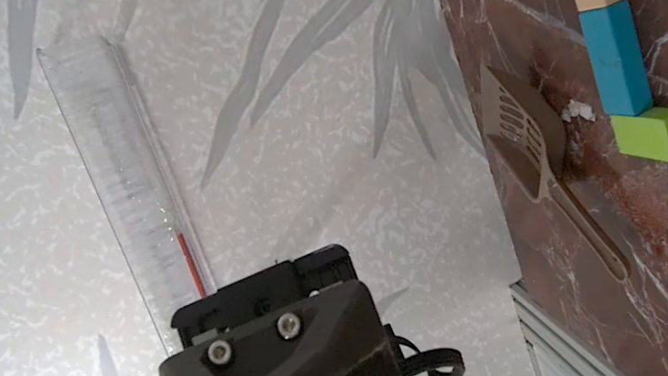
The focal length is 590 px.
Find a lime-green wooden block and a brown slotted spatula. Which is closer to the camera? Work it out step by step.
Lime-green wooden block: at (654, 136), depth ≈ 33.2 cm
Brown slotted spatula: at (520, 121), depth ≈ 48.4 cm
Comparison: 33.2 < 48.4
Answer: lime-green wooden block
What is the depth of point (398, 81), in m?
0.676
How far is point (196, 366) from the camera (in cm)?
16.5
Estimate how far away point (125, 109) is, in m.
0.620
